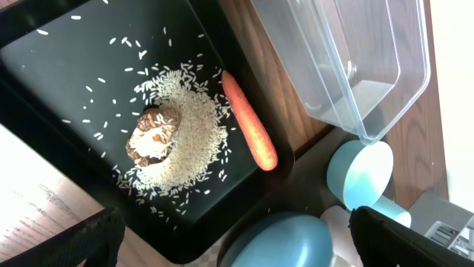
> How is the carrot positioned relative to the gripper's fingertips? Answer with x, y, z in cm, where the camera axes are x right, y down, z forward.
(2.3, -2.8, 19.1)
